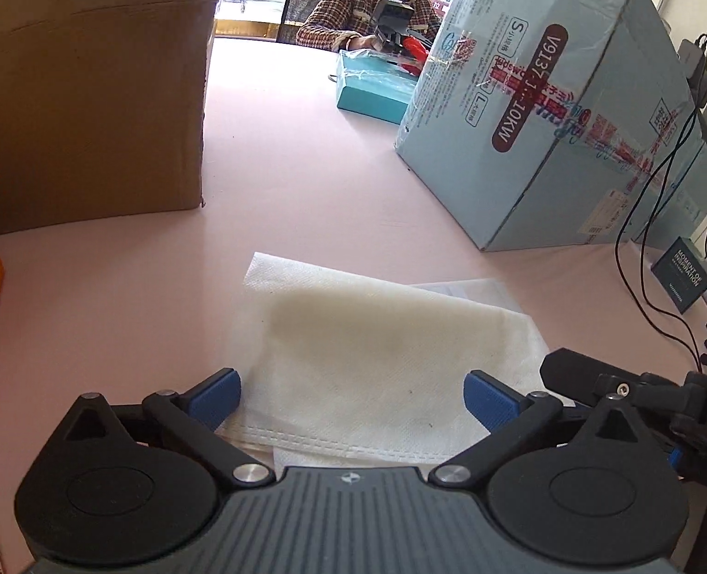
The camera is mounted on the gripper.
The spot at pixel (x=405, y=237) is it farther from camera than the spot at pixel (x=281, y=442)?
Yes.

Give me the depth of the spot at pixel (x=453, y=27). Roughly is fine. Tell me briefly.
It's 245 millimetres away.

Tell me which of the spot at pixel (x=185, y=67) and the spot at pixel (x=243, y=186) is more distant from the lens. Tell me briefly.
The spot at pixel (x=243, y=186) sits farther back.

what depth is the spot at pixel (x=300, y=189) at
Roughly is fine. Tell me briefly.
I'd say 264 millimetres.

